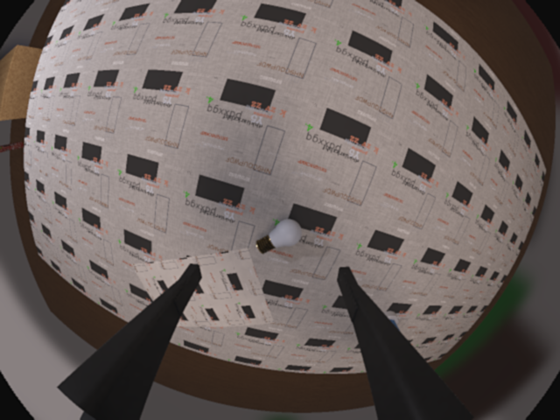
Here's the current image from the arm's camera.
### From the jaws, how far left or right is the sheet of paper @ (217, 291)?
12.6 centimetres to the left

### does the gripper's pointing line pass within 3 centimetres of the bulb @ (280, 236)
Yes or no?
No

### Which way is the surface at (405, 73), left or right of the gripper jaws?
Right

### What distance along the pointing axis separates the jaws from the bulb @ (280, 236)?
15.9 centimetres

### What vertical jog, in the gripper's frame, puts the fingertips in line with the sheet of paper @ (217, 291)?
19.7 centimetres down

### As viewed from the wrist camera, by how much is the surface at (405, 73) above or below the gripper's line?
23.8 centimetres up

